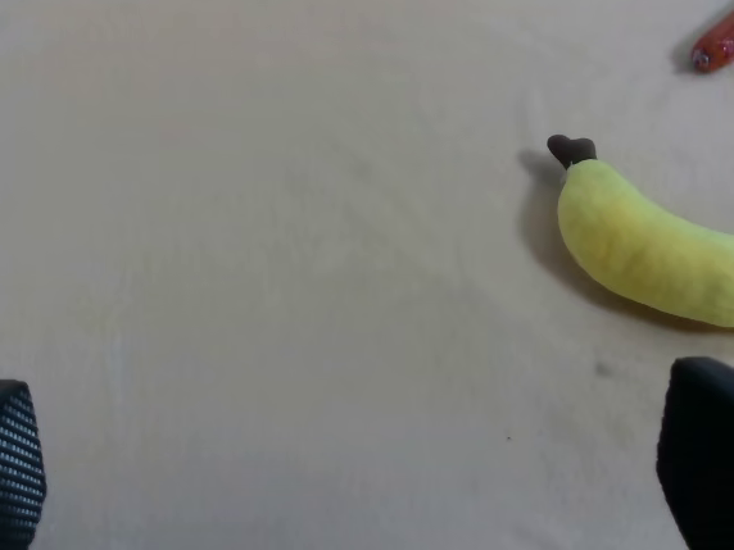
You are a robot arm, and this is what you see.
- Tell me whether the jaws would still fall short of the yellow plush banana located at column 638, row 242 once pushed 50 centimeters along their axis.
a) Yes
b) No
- b
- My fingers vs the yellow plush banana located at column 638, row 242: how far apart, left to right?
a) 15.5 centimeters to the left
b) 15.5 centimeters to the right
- b
